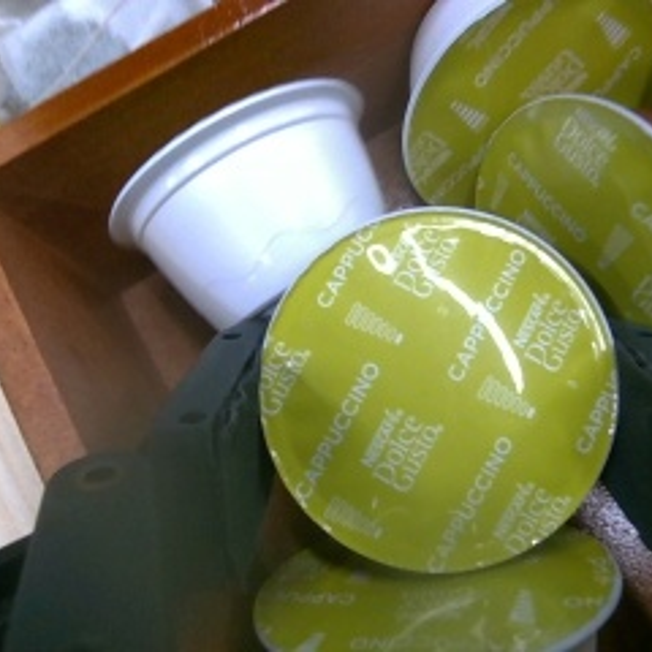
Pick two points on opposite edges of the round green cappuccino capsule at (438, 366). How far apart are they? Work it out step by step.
True span ≈ 4.8 cm
Opposite edges: (438, 210), (438, 571)
Span in pixels = 571 - 210 = 361 px
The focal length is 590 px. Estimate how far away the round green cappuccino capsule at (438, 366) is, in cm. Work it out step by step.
Depth = focal length * true span / span in pixels = 590 * 4.8 / 361 = 7.8 cm
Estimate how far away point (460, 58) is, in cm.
10.0
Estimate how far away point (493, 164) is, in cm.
11.6
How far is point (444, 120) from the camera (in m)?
0.109
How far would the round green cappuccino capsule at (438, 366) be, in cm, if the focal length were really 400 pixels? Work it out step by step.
Depth = focal length * true span / span in pixels = 400 * 4.8 / 361 = 5.3 cm
